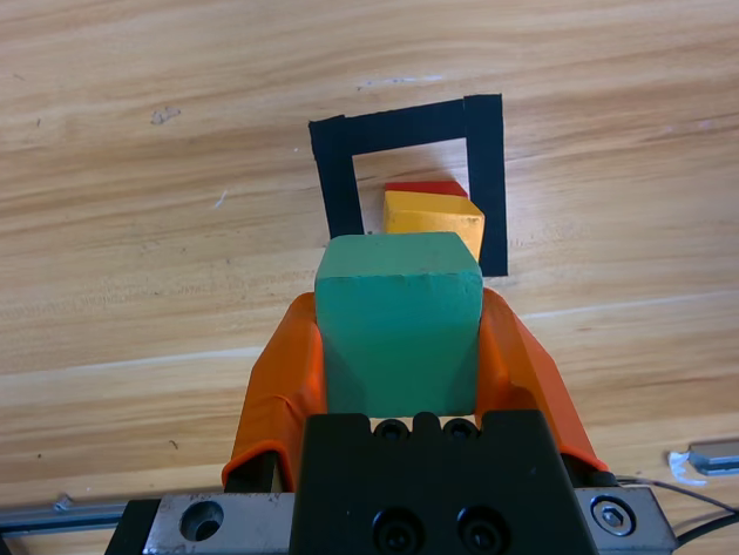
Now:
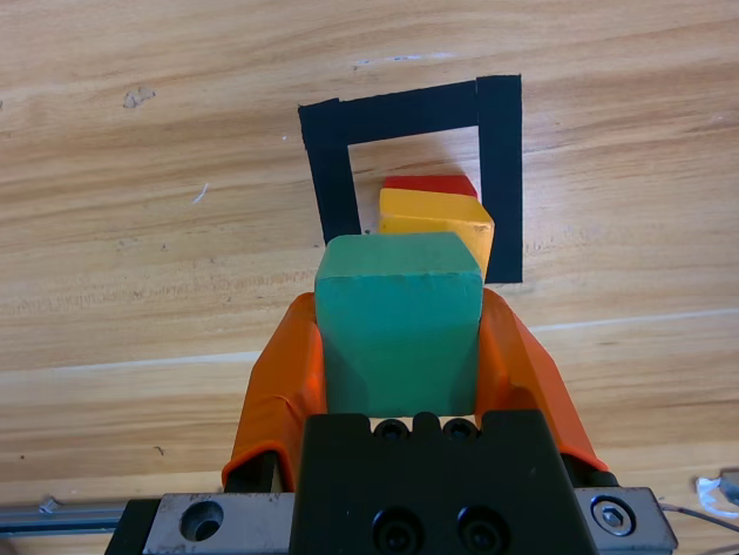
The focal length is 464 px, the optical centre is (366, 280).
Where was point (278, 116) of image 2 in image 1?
[290, 131]
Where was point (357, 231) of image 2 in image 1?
[359, 232]
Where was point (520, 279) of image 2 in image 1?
[505, 273]
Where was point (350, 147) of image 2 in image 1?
[354, 157]
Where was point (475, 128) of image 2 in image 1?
[463, 140]
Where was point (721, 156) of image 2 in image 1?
[672, 162]
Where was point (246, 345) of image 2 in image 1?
[258, 340]
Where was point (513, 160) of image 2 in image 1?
[496, 167]
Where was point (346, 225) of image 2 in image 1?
[350, 227]
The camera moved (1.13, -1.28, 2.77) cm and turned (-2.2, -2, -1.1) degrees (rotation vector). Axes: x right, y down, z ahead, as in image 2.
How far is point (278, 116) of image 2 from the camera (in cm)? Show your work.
Same point in image 1: (290, 131)
Lens distortion: small
Without the rotation = (290, 131) rotated by (2.2, 2, 1.1) degrees = (309, 111)
Disparity in x = 309 - 278 = 31 px
Pixels from centre = 309 - 366 = -57 px
Depth = (focal length * move right - pixels from centre * move ahead) / disparity = (464 * 1.13 - (-57) * 2.77) / 31 = (524.32 - (-157.89)) / 31 = 682.21 / 31 = 22.0 cm
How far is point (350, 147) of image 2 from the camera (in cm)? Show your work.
Same point in image 1: (354, 157)
Lens distortion: small
Without the rotation = (354, 157) rotated by (2.2, 2, 1.1) degrees = (373, 138)
Disparity in x = 373 - 350 = 23 px
Pixels from centre = 373 - 366 = 7 px
Depth = (focal length * move right - pixels from centre * move ahead) / disparity = (464 * 1.13 - 7 * 2.77) / 23 = (524.32 - 19.39) / 23 = 504.93 / 23 = 22.0 cm
